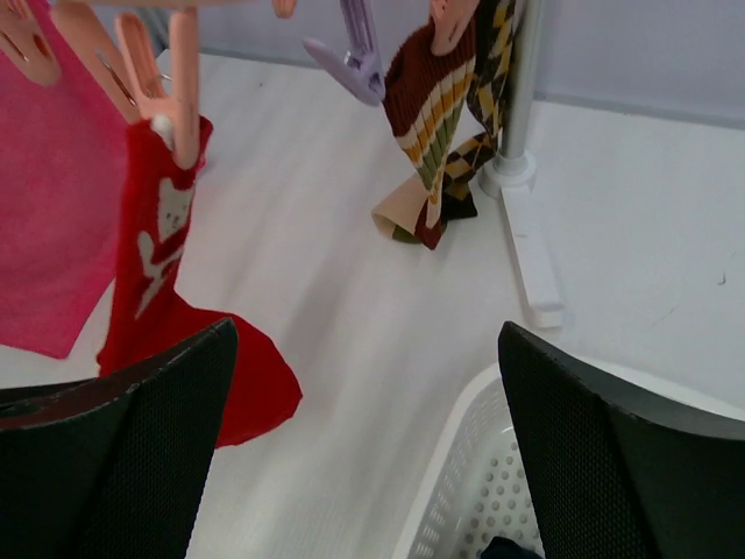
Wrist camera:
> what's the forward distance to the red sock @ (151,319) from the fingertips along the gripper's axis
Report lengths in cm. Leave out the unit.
3.9
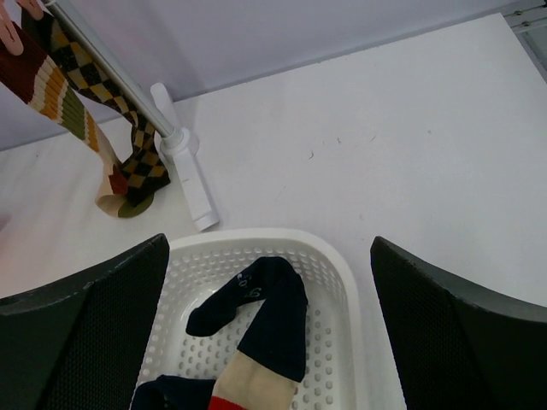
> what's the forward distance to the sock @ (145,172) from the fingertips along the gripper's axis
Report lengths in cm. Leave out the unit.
28.5
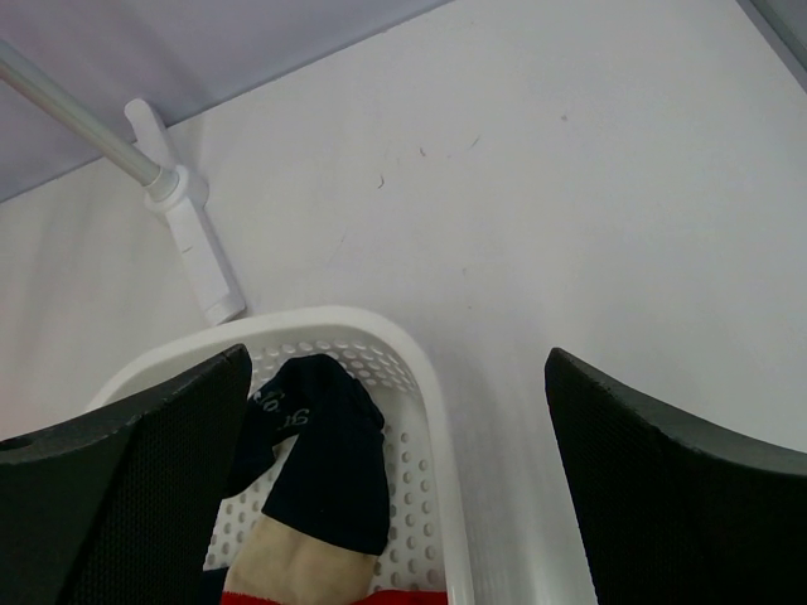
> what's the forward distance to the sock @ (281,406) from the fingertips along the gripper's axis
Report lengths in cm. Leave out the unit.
5.7
